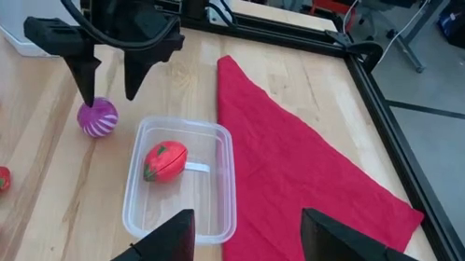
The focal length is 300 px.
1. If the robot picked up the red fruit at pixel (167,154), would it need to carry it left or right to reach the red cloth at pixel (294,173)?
right
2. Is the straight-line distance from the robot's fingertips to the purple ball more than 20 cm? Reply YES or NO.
YES
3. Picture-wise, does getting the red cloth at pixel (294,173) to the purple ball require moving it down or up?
up
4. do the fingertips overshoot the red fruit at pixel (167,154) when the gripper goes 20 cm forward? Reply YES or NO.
NO
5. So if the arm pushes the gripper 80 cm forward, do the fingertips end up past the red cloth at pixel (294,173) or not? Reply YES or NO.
YES
